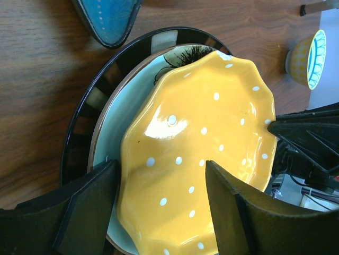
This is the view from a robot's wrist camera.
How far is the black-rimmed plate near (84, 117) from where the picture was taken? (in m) The black-rimmed plate near (84, 117) sits 0.129 meters from the camera.
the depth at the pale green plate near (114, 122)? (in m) The z-distance from the camera to the pale green plate near (114, 122) is 0.134 meters.
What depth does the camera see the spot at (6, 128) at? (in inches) In camera coordinates, the spot at (6, 128) has a depth of 5.7 inches.
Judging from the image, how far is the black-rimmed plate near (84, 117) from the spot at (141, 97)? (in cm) The straight-line distance between the black-rimmed plate near (84, 117) and the spot at (141, 97) is 4.0 centimeters.
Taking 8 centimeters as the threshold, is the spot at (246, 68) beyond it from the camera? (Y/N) Y
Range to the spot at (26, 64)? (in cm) From the viewpoint of this photo, the spot at (26, 64) is 14.4 centimeters away.
